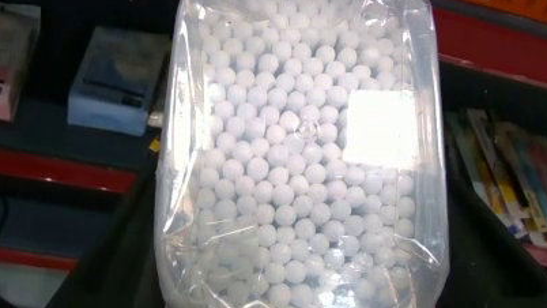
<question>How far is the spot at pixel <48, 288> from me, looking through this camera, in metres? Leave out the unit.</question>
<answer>0.976</answer>
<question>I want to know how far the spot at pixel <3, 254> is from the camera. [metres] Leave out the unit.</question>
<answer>0.925</answer>
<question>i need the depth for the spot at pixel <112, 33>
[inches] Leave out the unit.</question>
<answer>29.6</answer>
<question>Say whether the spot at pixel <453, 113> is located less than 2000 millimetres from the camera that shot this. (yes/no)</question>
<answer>Yes</answer>
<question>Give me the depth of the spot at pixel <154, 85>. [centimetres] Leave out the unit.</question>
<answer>72.1</answer>
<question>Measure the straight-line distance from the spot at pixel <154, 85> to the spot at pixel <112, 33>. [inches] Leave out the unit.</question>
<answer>5.0</answer>
